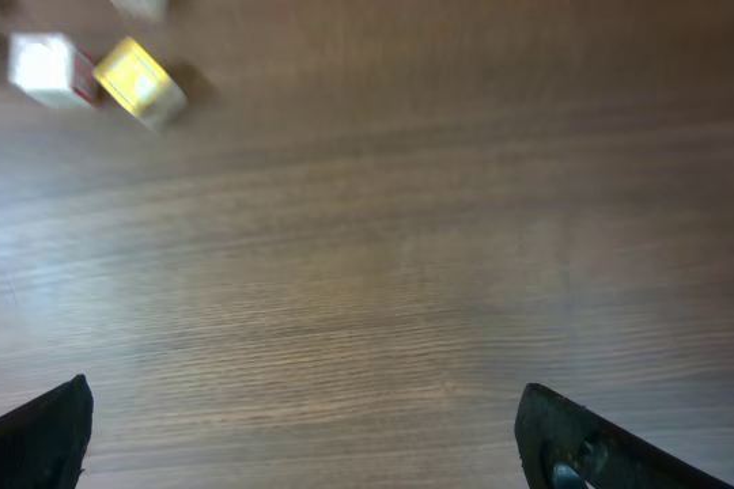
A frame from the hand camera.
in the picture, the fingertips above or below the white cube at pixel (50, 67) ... below
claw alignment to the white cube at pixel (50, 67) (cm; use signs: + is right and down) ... -14, -6
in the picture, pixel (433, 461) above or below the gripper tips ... below
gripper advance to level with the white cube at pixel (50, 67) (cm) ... 19
